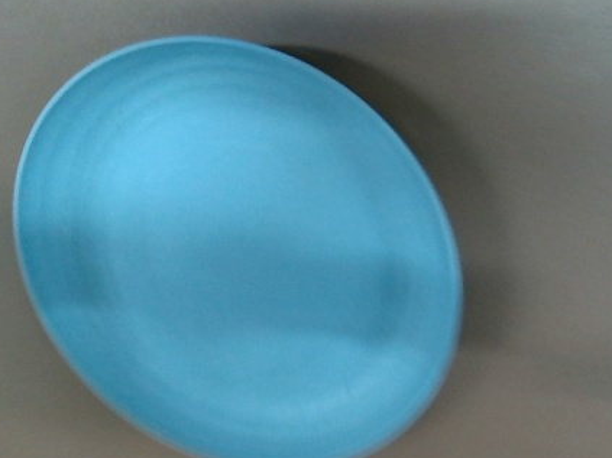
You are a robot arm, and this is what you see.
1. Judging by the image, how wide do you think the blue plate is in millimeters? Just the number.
207
